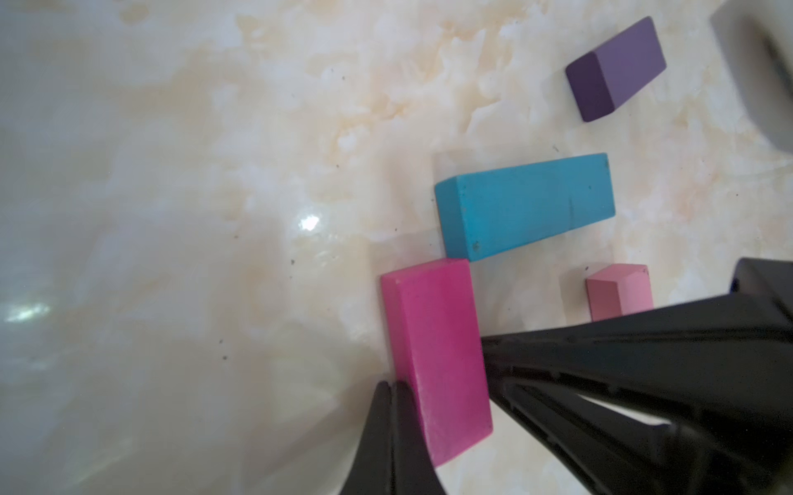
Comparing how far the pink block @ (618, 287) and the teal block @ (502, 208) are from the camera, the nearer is the teal block.
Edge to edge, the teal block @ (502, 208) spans 2.8 cm.
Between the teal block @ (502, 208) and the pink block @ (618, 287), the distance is 7.7 cm.
